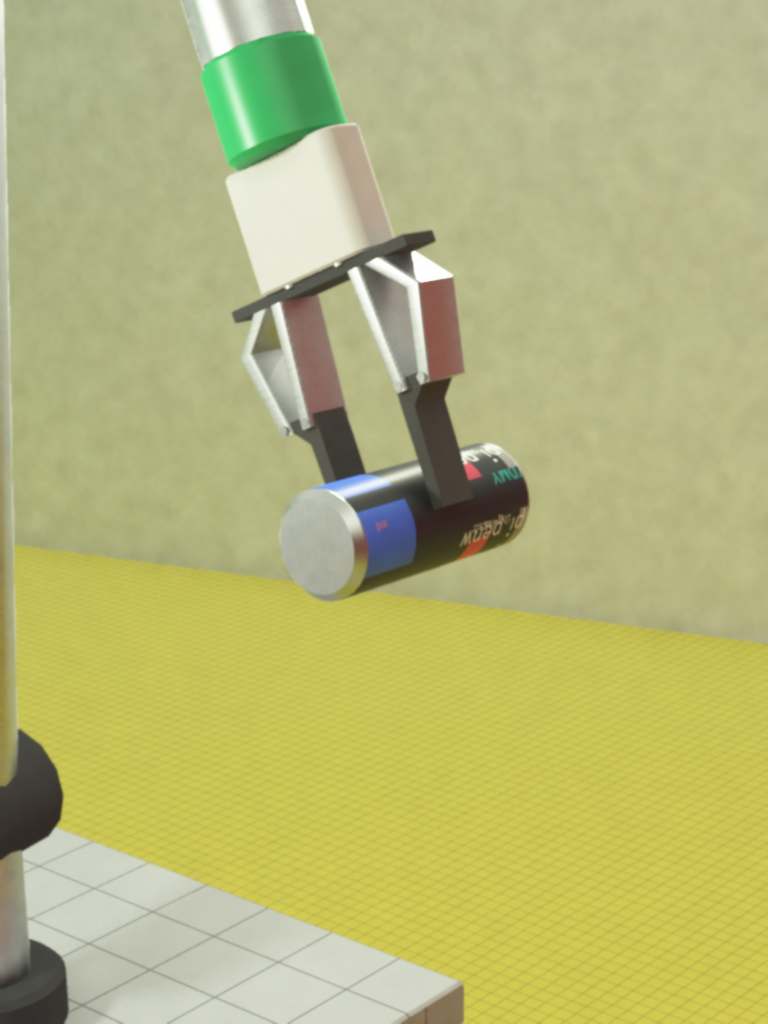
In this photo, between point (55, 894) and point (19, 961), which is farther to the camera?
point (55, 894)

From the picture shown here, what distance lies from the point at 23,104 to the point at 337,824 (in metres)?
2.061

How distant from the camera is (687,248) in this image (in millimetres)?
4318

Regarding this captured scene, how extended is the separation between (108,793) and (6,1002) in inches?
101.54

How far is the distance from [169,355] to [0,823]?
374.7cm

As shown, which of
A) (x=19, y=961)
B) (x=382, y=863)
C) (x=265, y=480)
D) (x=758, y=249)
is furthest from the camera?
(x=265, y=480)

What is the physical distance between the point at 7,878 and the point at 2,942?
3.9 centimetres

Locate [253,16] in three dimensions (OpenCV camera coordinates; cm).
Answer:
(-6.1, -23.3, 102.0)

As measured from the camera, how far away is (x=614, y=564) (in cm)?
457.0

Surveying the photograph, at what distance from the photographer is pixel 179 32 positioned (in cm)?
469.4

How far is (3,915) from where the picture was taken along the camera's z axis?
1.251 m

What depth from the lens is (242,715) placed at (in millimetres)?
4145

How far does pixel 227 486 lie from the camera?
4.947 m

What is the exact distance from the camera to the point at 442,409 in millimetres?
1027

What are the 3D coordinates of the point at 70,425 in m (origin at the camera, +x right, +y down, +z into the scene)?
(-0.736, -0.203, 5.096)

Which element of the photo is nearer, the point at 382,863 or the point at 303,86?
the point at 303,86

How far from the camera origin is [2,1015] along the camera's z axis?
4.076 feet
